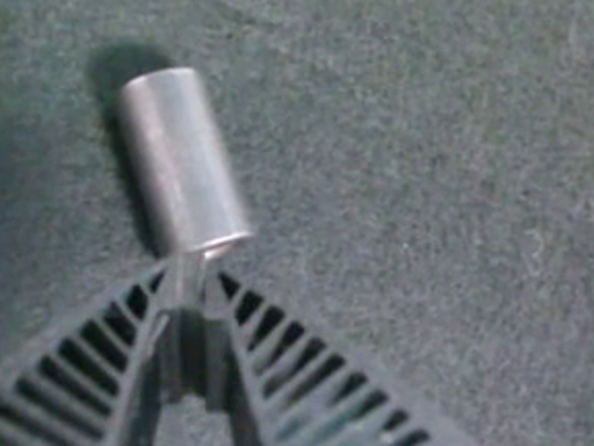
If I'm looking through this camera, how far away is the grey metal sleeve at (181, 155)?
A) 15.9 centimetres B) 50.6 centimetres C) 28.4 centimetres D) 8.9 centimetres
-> A
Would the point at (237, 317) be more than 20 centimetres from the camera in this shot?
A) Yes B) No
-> B
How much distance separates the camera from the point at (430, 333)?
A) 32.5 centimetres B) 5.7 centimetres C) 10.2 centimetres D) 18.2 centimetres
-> D
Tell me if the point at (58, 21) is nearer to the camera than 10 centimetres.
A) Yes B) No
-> B
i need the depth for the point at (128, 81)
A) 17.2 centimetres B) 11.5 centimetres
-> A
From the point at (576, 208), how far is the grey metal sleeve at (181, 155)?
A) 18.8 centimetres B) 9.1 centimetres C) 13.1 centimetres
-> B
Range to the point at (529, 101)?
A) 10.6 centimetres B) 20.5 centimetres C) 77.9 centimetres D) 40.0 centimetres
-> B
